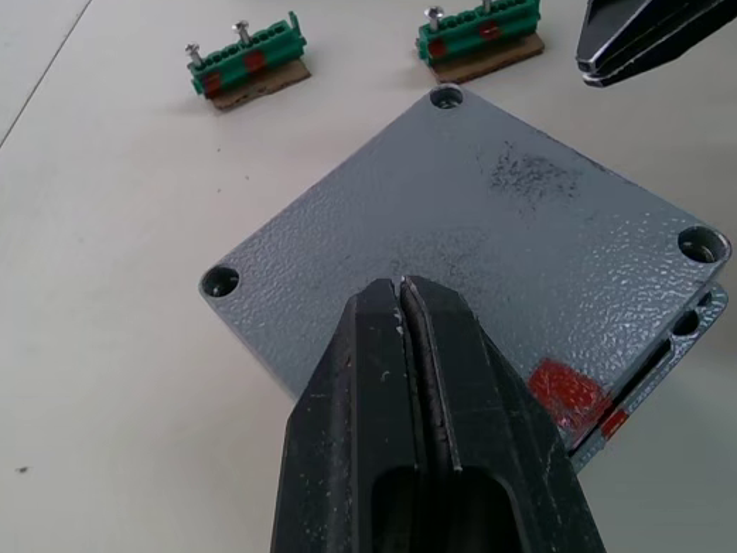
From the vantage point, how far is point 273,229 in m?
0.12

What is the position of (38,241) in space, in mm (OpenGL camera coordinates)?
(-120, 13, -195)

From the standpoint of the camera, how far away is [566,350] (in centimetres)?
9.9

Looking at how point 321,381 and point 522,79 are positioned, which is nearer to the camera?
point 321,381

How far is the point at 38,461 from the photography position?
15.3 centimetres

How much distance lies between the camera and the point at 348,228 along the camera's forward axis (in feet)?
0.40

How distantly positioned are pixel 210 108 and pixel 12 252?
0.09 metres

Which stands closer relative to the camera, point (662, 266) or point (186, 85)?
point (662, 266)

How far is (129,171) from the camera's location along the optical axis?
208mm

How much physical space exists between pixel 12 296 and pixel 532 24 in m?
0.21

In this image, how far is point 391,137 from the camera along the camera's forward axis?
134 millimetres

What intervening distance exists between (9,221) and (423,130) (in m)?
0.17

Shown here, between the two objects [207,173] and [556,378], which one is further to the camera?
[207,173]

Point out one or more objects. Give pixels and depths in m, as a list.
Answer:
- lid [485, 246]: 0.113 m

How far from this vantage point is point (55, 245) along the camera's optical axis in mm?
193

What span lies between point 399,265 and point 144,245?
11.2 cm

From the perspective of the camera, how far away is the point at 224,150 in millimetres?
209

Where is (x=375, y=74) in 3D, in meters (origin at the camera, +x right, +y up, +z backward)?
(0.003, 0.082, -0.222)
